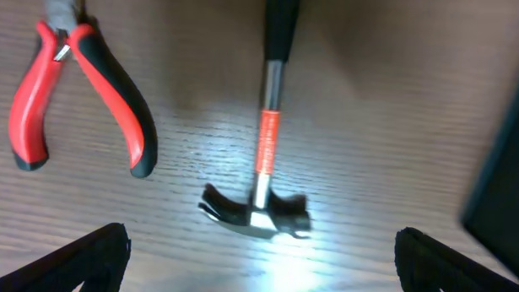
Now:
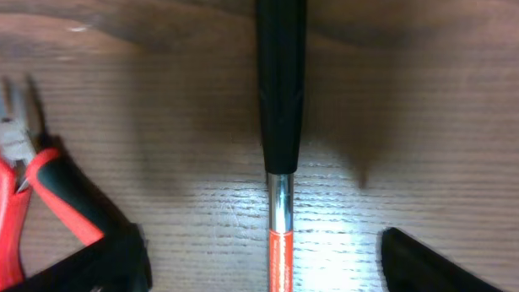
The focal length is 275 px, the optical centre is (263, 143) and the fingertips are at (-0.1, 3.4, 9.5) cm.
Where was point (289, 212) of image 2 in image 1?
[278, 94]
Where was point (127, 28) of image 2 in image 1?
out of view
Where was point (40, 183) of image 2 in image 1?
[79, 49]
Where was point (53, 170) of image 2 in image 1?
[91, 44]
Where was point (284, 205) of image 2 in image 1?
[276, 87]
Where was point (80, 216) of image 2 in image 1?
[111, 87]
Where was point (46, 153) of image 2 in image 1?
[86, 27]
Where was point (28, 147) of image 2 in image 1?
[71, 19]
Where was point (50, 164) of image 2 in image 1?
[89, 37]
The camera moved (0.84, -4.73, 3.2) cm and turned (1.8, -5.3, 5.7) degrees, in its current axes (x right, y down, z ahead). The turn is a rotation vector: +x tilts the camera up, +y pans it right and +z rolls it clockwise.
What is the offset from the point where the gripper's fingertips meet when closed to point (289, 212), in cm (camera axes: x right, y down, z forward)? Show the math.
Match in image 1: (278, 94)
Lens distortion: small
Corrected for the turn = (278, 94) rotated by (-1.8, 5.3, -5.7) degrees = (299, 100)
Disparity in y = 100 - 212 = -112 px
Pixels from centre = 100 - 143 = -43 px
Depth = (focal length × move down - pixels from centre × move ahead) / disparity = (275 × (-4.73) - (-43) × 3.2) / (-112) = (-1300.75 - (-137.6)) / (-112) = -1163.15 / (-112) = 10.4 cm
Right of the camera = (x - centre x) × depth / focal length = (289 - 263) × 10.4 / 275 = 1.0 cm
Down from the camera = (y - centre y) × depth / focal length = (212 - 143) × 10.4 / 275 = 2.6 cm
Offset = (right, down, depth) - fingertips = (1.0, 2.6, 10.4) - (-0.1, 3.4, 9.5) = (1.1, -0.8, 0.9) cm
Would the fingertips close on that exact spot? maybe
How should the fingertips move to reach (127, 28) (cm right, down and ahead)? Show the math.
Match in image 1: out of view, so can't triangulate
Depth by eye ≈ 9.9 cm
Right of the camera = (x - centre x) × depth / focal length = (127 - 263) × 9.9 / 275 = -4.9 cm
Down from the camera = (y - centre y) × depth / focal length = (28 - 143) × 9.9 / 275 = -4.1 cm
Offset = (right, down, depth) - fingertips = (-4.9, -4.1, 9.9) - (-0.1, 3.4, 9.5) = (-4.8, -7.5, 0.4) cm
Would the fingertips close on that exact spot? no
